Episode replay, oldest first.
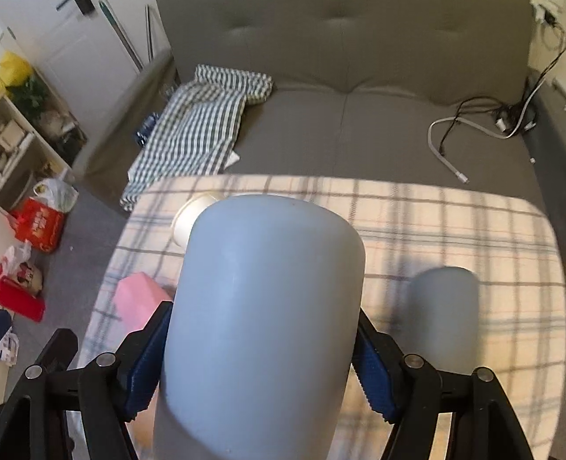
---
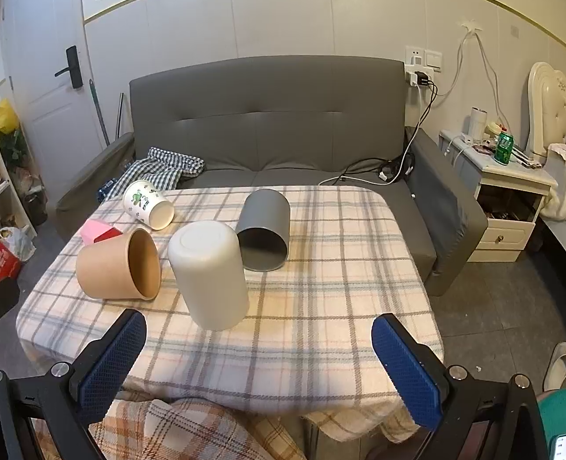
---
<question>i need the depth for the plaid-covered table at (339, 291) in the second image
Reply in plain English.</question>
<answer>Roughly 312 mm.</answer>
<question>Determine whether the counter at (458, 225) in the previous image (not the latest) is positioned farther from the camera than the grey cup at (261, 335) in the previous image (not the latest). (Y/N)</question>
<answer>Y.</answer>
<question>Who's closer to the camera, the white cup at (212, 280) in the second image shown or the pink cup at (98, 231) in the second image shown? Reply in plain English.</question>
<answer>It looks like the white cup is nearer.</answer>
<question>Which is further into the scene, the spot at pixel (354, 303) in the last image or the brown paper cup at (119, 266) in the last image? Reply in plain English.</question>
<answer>My answer is the spot at pixel (354, 303) in the last image.</answer>
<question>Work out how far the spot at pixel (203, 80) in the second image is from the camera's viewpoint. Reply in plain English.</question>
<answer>About 914 mm from the camera.</answer>
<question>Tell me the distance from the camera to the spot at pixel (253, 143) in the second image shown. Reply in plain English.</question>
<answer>It's about 1012 mm away.</answer>
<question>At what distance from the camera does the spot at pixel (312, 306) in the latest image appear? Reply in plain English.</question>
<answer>Roughly 294 mm from the viewpoint.</answer>
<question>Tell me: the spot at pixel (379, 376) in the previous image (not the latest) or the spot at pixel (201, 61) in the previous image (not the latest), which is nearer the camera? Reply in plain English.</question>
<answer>That's the spot at pixel (379, 376) in the previous image (not the latest).</answer>
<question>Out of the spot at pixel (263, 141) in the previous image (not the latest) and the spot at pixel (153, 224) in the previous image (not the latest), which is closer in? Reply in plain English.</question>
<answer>Looks like the spot at pixel (153, 224) in the previous image (not the latest).</answer>
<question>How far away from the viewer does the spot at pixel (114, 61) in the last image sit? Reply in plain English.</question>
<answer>About 934 mm from the camera.</answer>
